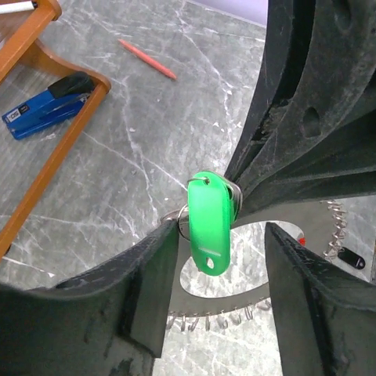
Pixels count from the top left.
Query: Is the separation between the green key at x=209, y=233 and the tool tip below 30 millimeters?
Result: Yep
